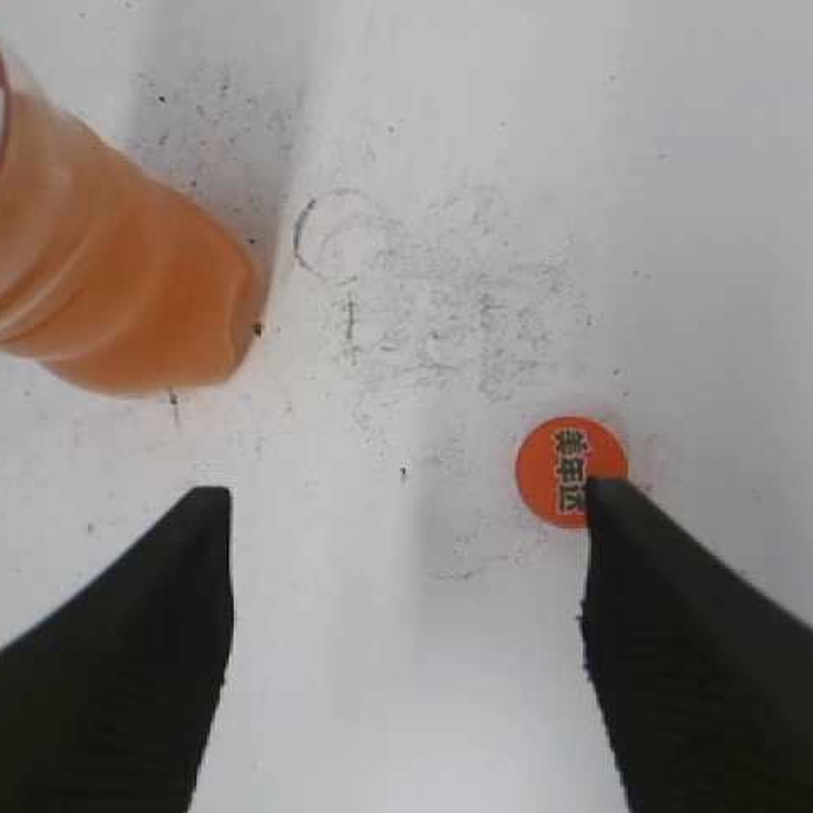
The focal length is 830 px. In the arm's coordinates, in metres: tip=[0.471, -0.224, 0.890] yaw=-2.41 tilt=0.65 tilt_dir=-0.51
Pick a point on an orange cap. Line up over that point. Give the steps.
Orange cap: pixel (566, 453)
Spot straight below the gripper: (496, 539)
Error right in the image ≈ 0.019 m
Error up in the image ≈ 0.022 m
Image right, in the arm's axes = (cos(yaw), sin(yaw)) = (cos(-2.41), sin(-2.41)) = (-0.744, -0.668)
Image up, in the arm's axes = (-sin(yaw), cos(yaw)) = (0.668, -0.744)
Move = error right * image right + error up * image up = 0.019 * (-0.744, -0.668) + 0.022 * (0.668, -0.744) = (0.001, -0.029) m
Target = tip + move = (0.471, -0.224) + (0.001, -0.029) = (0.472, -0.253) m
Distance to move = sqrt(0.001^2 + (-0.029)^2) = 0.029 m
Lined up to begin with (within 0.02 m)? 0.029 >= 0.02, so no
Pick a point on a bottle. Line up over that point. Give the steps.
Bottle: pixel (24, 241)
Spot straight below the gripper: (496, 539)
Error right in the image ≈ -0.074 m
Error up in the image ≈ 0.056 m
Image right, in the arm's axes = (cos(yaw), sin(yaw)) = (cos(-2.41), sin(-2.41)) = (-0.744, -0.668)
Image up, in the arm's axes = (-sin(yaw), cos(yaw)) = (0.668, -0.744)
Move = error right * image right + error up * image up = -0.074 * (-0.744, -0.668) + 0.056 * (0.668, -0.744) = (0.092, 0.008) m
Target = tip + move = (0.471, -0.224) + (0.092, 0.008) = (0.563, -0.216) m
Distance to move = sqrt(0.092^2 + 0.008^2) = 0.092 m
Lined up to begin with (within 0.02 m)? 0.092 >= 0.02, so no
